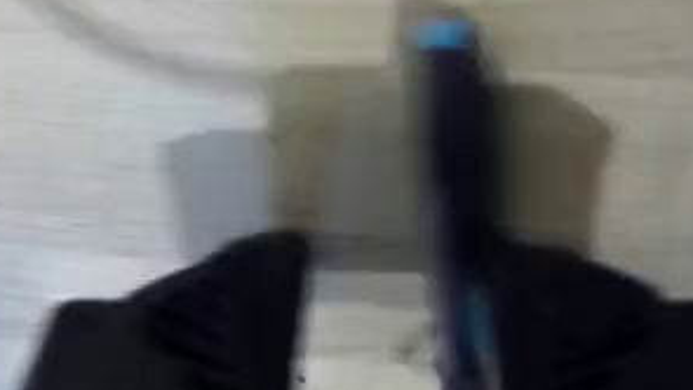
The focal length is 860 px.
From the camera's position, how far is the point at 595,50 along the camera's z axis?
17.1 cm

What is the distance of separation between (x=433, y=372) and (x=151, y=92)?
0.349 feet

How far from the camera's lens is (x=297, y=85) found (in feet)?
0.592

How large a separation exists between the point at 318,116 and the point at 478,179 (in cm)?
3.8

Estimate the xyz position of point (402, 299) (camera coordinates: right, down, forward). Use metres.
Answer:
(0.014, 0.026, 0.216)

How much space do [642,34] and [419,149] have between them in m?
0.053

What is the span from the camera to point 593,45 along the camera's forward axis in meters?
0.171

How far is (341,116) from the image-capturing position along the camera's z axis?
18.4 cm

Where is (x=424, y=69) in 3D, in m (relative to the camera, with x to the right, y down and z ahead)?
(0.016, -0.025, 0.173)

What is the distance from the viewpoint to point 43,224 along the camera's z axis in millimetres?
207

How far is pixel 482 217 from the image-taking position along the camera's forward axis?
0.195 metres

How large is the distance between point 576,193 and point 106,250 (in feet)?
0.368

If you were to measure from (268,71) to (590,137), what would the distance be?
70mm

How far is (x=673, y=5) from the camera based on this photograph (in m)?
0.165

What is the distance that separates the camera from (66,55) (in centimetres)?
17.9

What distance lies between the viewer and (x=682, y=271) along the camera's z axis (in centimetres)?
20.5

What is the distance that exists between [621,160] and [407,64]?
0.173 feet

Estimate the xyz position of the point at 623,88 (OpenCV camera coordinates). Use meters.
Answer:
(0.058, -0.022, 0.176)
